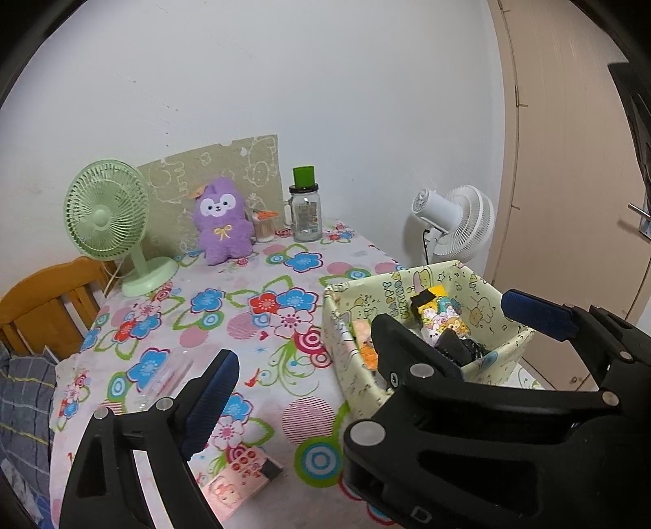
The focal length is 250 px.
Operator: How far is the spot at pixel [234, 204] from me, looking through this camera?
(1) 85.8 cm
(2) 37.2 cm
(3) 24.5 cm
(4) 56.5 cm
Robot: (4)
Operator: In terms of distance to the camera, which is greater: the spot at pixel [529, 333] or the spot at pixel [229, 244]?
(1) the spot at pixel [229, 244]
(2) the spot at pixel [529, 333]
Robot: (1)
Operator: What distance separates the spot at pixel [513, 343] from the camera?
(1) 18.0 cm
(2) 12.4 cm
Robot: (1)
Operator: Need to know the nearer one: the spot at pixel [139, 402] or the spot at pixel [254, 457].
(1) the spot at pixel [139, 402]
(2) the spot at pixel [254, 457]
Robot: (2)
Operator: Estimate, in the real 3D scene, the distance from the spot at pixel [529, 333] to the spot at pixel [254, 457].
(1) 30.3 cm
(2) 60.6 cm
Robot: (1)
